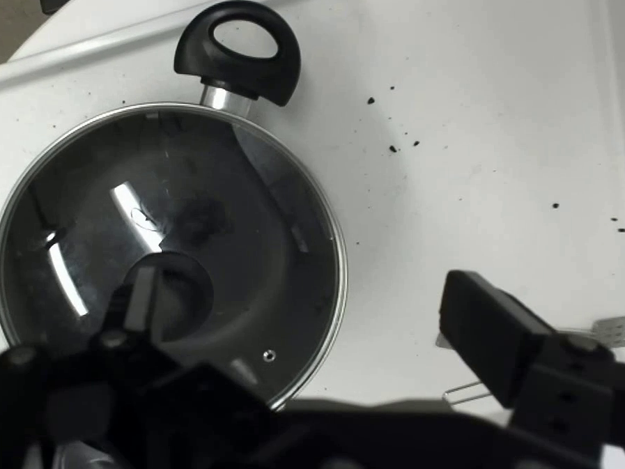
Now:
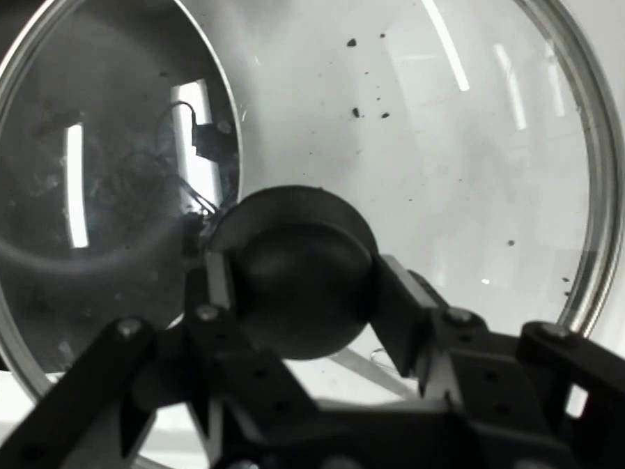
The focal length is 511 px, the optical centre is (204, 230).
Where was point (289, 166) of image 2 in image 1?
[360, 206]
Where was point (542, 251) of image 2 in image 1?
[587, 204]
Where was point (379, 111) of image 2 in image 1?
[415, 143]
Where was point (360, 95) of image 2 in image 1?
[397, 137]
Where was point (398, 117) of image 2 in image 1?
[432, 142]
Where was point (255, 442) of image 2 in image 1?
on the gripper
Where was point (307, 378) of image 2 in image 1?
[433, 370]
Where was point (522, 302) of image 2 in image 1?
[588, 250]
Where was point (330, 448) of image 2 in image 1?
on the gripper
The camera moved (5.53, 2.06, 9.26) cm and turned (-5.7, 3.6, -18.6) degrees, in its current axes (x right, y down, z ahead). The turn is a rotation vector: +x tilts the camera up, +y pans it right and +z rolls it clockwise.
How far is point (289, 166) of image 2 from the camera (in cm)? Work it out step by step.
Match in image 1: (360, 206)
Lens distortion: small
With the camera's turn undone = (360, 206) rotated by (5.7, -3.6, 18.6) degrees = (334, 202)
Parallax in x = 334 - 289 = 45 px
Pixels from centre = 334 - 204 = 130 px
Depth = (focal length · move right - pixels from centre · move ahead) / parallax = (511 · 5.53 - 130 · 9.26) / 45 = (2825.83 - 1203.8) / 45 = 1622.03 / 45 = 36.0 cm
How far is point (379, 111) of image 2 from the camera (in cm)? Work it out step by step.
Match in image 1: (415, 143)
Lens distortion: small
With the camera's turn undone = (415, 143) rotated by (5.7, -3.6, 18.6) degrees = (406, 160)
Parallax in y = 160 - 111 = 49 px
Pixels from centre = 160 - 230 = -70 px
Depth = (focal length · move down - pixels from centre · move ahead) / parallax = (511 · 2.06 - (-70) · 9.26) / 49 = (1052.66 - (-648.2)) / 49 = 1700.86 / 49 = 34.7 cm
